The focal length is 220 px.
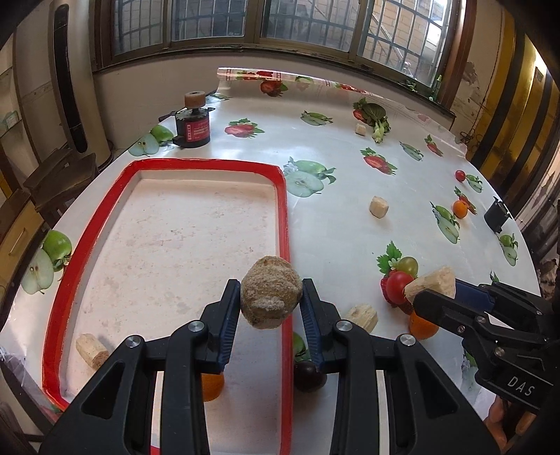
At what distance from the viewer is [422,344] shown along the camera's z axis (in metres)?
0.157

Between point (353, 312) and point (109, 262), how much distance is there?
0.237 metres

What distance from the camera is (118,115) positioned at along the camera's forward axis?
4.409ft

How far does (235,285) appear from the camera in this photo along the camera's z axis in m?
0.112

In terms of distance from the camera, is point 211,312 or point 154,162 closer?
point 211,312

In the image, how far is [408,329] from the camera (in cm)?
16.8

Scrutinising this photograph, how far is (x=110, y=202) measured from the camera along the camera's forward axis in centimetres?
20.2

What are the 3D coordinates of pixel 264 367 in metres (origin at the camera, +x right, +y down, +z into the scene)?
(-0.004, 0.106, 0.143)

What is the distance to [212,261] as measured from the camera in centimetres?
19.7

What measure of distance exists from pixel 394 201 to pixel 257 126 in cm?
28.8

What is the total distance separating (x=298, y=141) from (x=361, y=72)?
1.062m

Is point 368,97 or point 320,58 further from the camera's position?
point 320,58

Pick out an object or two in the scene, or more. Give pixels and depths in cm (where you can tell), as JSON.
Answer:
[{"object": "red tomato", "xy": [399, 285], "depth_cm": 17.6}, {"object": "dark fruit", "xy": [308, 376], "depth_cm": 12.4}, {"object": "red-rimmed tray", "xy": [284, 224], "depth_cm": 20.4}, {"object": "pale chunk", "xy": [92, 350]}]

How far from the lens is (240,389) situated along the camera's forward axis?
129mm

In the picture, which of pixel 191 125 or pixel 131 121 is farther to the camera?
pixel 131 121

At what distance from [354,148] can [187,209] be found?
1.087 ft

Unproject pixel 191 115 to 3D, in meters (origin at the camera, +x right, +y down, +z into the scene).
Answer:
(-0.124, -0.181, 0.292)

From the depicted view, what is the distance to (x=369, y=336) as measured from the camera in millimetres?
69
